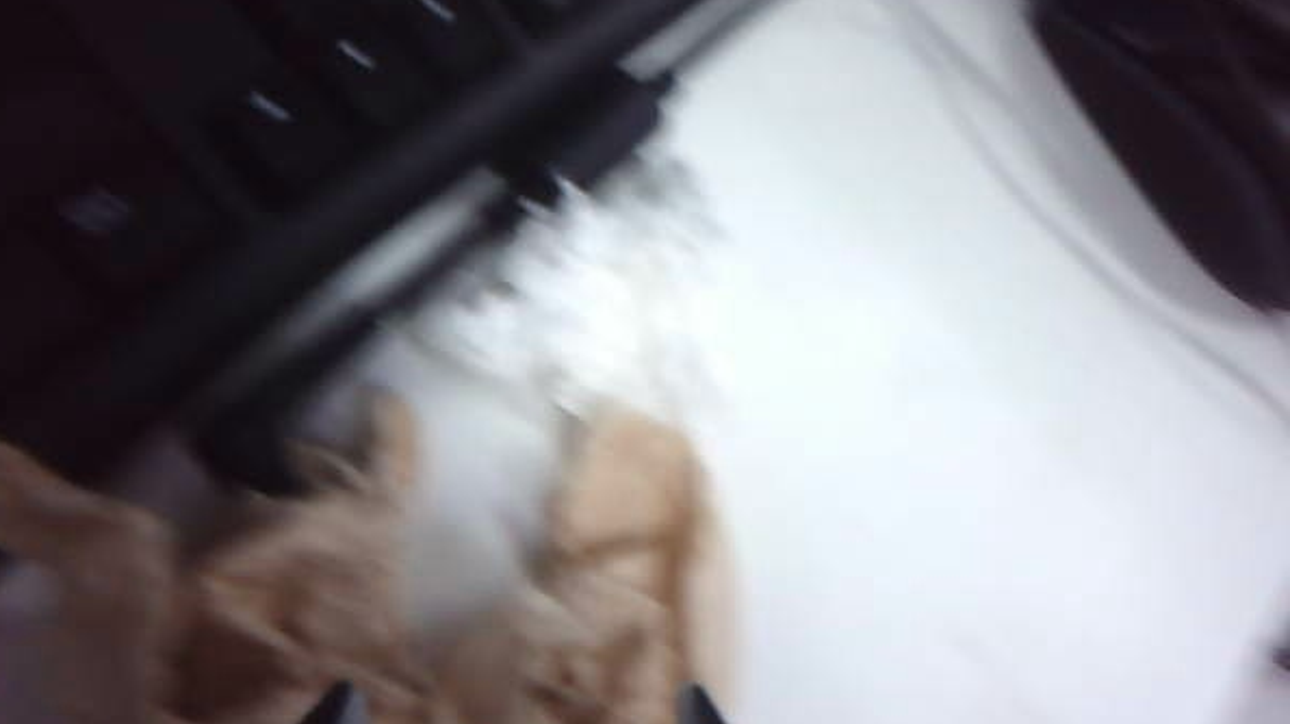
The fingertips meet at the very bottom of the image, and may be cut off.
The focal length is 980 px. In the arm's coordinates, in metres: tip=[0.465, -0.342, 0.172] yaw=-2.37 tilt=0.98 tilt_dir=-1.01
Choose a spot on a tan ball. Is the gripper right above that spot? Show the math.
Tan ball: at (556, 627)
Going straight down, the gripper lands at: (429, 719)
Error right in the image ≈ 0.018 m
Error up in the image ≈ 0.014 m
Image right, in the arm's axes = (cos(yaw), sin(yaw)) = (cos(-2.37), sin(-2.37)) = (-0.717, -0.697)
Image up, in the arm's axes = (-sin(yaw), cos(yaw)) = (0.697, -0.717)
Move = error right × image right + error up × image up = 0.018 × (-0.717, -0.697) + 0.014 × (0.697, -0.717) = (-0.003, -0.023) m
Goal = tip + move = (0.465, -0.342) + (-0.003, -0.023) = (0.462, -0.365) m
Length of the move = √((-0.003)² + (-0.023)²) = 0.023 m
Lined up (within 0.02 m)? 0.023 ≥ 0.02, so no
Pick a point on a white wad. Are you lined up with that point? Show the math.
White wad: at (586, 278)
Going straight down, the gripper lands at: (429, 719)
Error right in the image ≈ 0.018 m
Error up in the image ≈ 0.070 m
Image right, in the arm's axes = (cos(yaw), sin(yaw)) = (cos(-2.37), sin(-2.37)) = (-0.717, -0.697)
Image up, in the arm's axes = (-sin(yaw), cos(yaw)) = (0.697, -0.717)
Move = error right × image right + error up × image up = 0.018 × (-0.717, -0.697) + 0.070 × (0.697, -0.717) = (0.036, -0.063) m
Goal = tip + move = (0.465, -0.342) + (0.036, -0.063) = (0.501, -0.405) m
Length of the move = √(0.036² + (-0.063)²) = 0.073 m
Lined up (within 0.02 m)? 0.073 ≥ 0.02, so no
